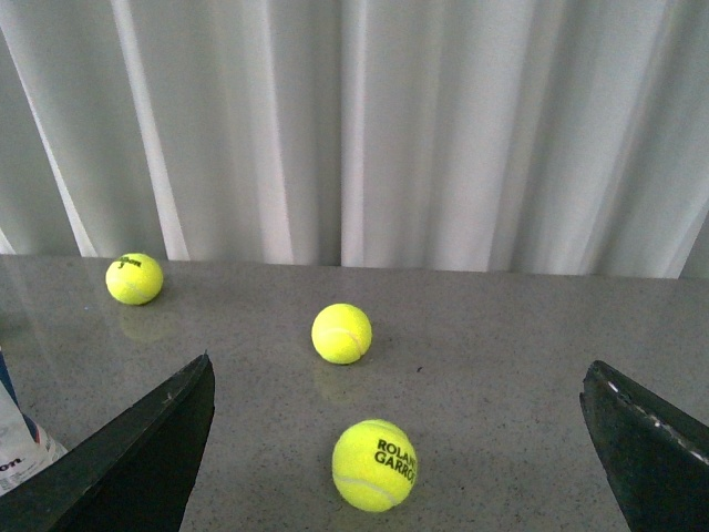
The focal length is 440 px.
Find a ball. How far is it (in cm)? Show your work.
Location: (377, 464)
Edge pixels: (353, 425), (394, 506)
Size in pixels = √((394 − 353)² + (506 − 425)²) = 91 px
True size ≈ 6.6 cm
Distance from the camera = focal length × true size / size in pixels = 440 × 6.6 / 91 = 31.9 cm
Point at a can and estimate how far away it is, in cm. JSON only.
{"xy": [18, 443], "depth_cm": 29.6}
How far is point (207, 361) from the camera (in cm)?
9.7
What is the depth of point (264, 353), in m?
0.519
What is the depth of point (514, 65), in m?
0.538
